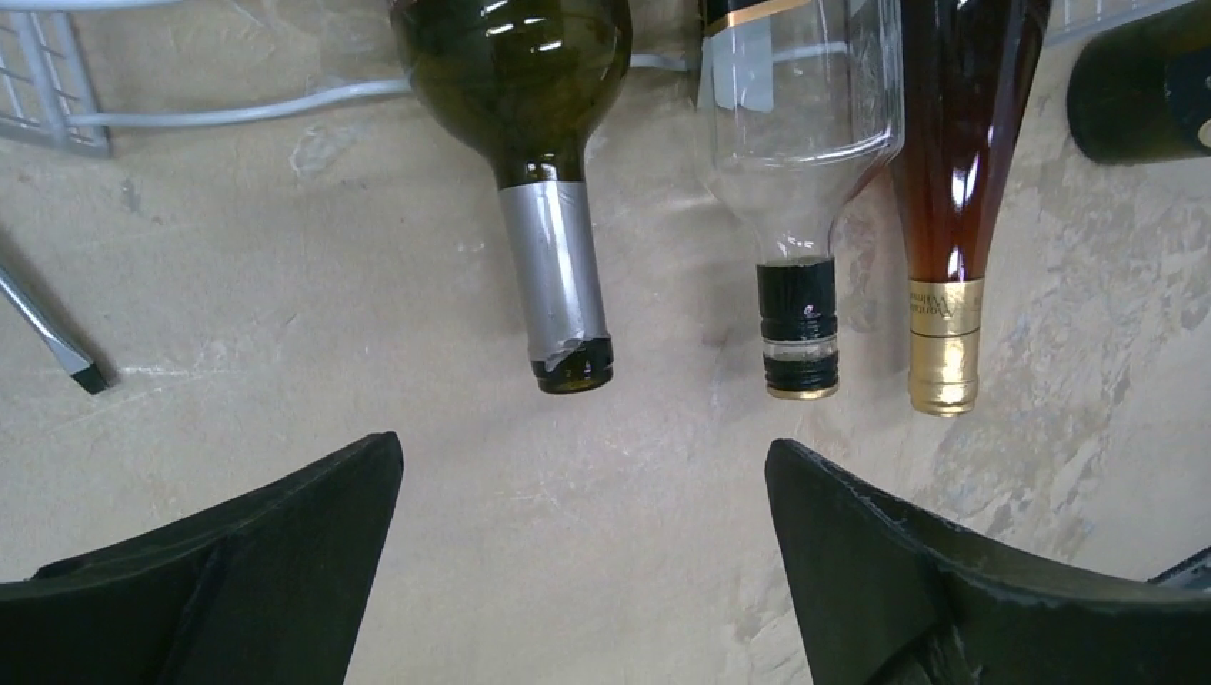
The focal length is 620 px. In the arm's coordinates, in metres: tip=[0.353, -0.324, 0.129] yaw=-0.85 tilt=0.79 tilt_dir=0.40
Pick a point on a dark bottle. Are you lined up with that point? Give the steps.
Dark bottle: at (1141, 72)
Where the gripper would land if it went straight down: (511, 376)
Error right in the image: about 0.300 m
Error up in the image: about 0.144 m
Image right, in the arm's axes = (cos(yaw), sin(yaw)) = (cos(-0.85), sin(-0.85)) = (0.660, -0.751)
Image up, in the arm's axes = (-sin(yaw), cos(yaw)) = (0.751, 0.660)
Move = error right * image right + error up * image up = 0.300 * (0.660, -0.751) + 0.144 * (0.751, 0.660) = (0.306, -0.130) m
Goal = tip + move = (0.353, -0.324) + (0.306, -0.130) = (0.659, -0.454) m
Length of the move = sqrt(0.306^2 + (-0.130)^2) = 0.332 m
Lined up (within 0.02 m)? 0.332 >= 0.02, so no
